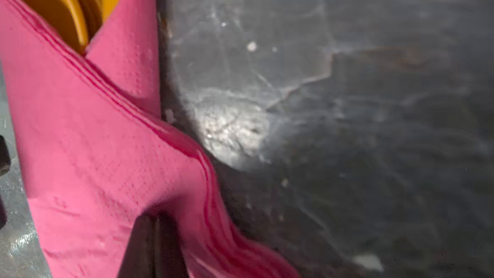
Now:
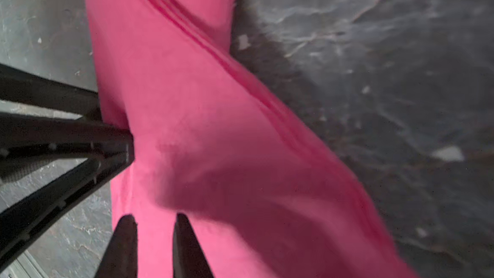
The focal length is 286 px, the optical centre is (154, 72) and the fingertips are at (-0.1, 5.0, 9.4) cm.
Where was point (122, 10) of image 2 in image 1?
[49, 76]
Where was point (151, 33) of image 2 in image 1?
[81, 100]
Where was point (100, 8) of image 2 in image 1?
[22, 72]
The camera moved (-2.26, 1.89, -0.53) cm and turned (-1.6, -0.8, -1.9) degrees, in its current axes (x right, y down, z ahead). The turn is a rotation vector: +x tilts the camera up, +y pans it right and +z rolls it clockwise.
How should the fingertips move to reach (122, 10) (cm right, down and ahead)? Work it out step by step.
Match in image 1: (49, 76)
Lens distortion: small
With the camera's turn undone = (49, 76) rotated by (1.6, 0.8, 1.9) degrees = (54, 65)
Disparity in x = 54 - 122 = -68 px
Pixels from centre = 54 - 154 = -100 px
Depth = (focal length * move right - pixels from centre * move ahead) / disparity = (286 * (-2.26) - (-100) * (-0.53)) / (-68) = (-646.36 - 53) / (-68) = -699.36 / (-68) = 10.3 cm
Right of the camera = (x - centre x) * depth / focal length = (122 - 154) * 10.3 / 286 = -1.2 cm
Down from the camera = (y - centre y) * depth / focal length = (10 - 72) * 10.3 / 286 = -2.2 cm
Offset = (right, down, depth) - fingertips = (-1.2, -2.2, 10.3) - (-0.1, 5.0, 9.4) = (-1.1, -7.2, 0.9) cm
If I closed now, would that point be between the fingertips? no
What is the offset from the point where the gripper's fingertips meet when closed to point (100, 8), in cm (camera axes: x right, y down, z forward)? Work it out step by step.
Match in image 1: (22, 72)
Lens distortion: small
With the camera's turn undone = (22, 72) rotated by (1.6, 0.8, 1.9) degrees = (27, 60)
Disparity in x = 27 - 100 = -73 px
Pixels from centre = 27 - 154 = -127 px
Depth = (focal length * move right - pixels from centre * move ahead) / disparity = (286 * (-2.26) - (-127) * (-0.53)) / (-73) = (-646.36 - 67.31) / (-73) = -713.67 / (-73) = 9.8 cm
Right of the camera ~ -1.8 cm
Down from the camera ~ -2.0 cm
Offset = (right, down, depth) - fingertips = (-1.8, -2.0, 9.8) - (-0.1, 5.0, 9.4) = (-1.7, -7.0, 0.4) cm
If I closed now, would that point be between the fingertips? no
